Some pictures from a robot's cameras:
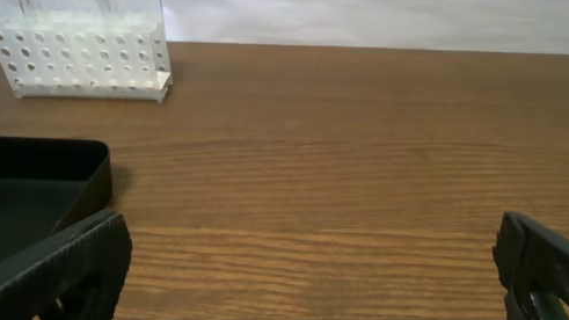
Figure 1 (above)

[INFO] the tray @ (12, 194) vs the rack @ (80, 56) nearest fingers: the tray
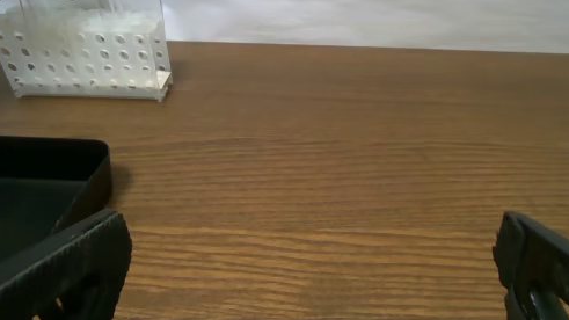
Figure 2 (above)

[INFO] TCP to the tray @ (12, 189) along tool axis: 18.2 cm
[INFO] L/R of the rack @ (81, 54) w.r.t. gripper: left
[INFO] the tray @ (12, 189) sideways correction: left by 26.5 cm
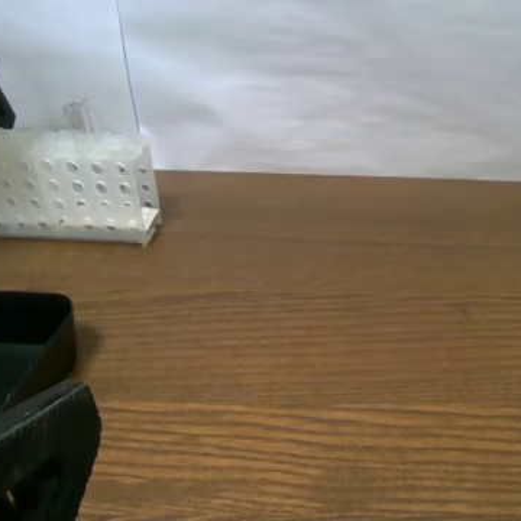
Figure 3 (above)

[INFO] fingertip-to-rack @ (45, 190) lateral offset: left by 26.3 cm
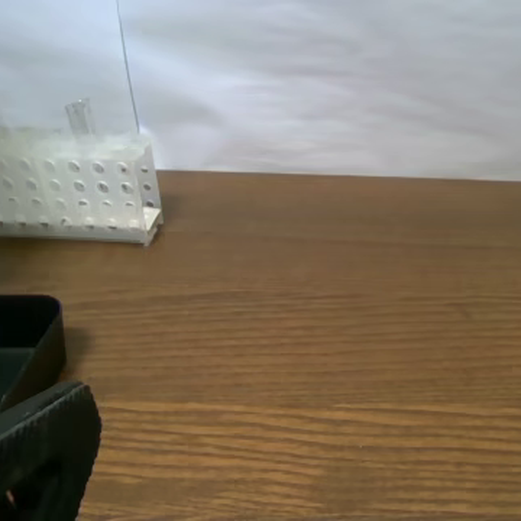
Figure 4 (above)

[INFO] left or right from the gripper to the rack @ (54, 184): left
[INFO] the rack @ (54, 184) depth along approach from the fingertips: 33.6 cm
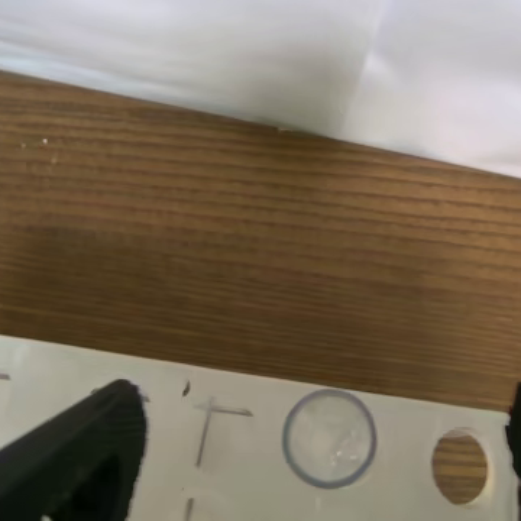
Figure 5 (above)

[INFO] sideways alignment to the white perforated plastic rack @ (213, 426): left by 4.8 cm
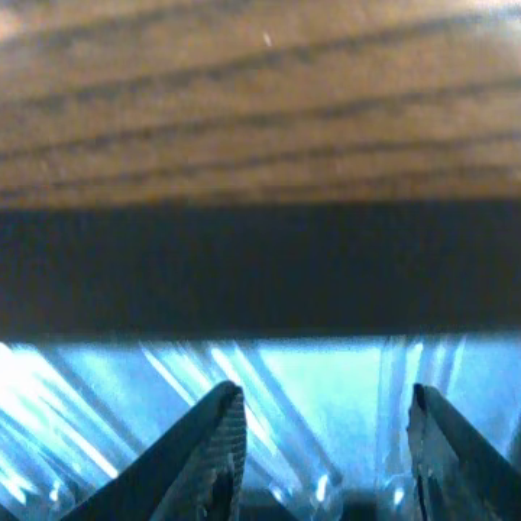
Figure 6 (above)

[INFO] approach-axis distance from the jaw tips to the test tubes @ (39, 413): 2.3 cm
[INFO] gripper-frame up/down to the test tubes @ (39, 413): down by 2.6 cm
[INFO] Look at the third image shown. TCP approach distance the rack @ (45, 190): 33.6 cm
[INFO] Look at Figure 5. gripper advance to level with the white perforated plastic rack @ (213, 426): 6.9 cm
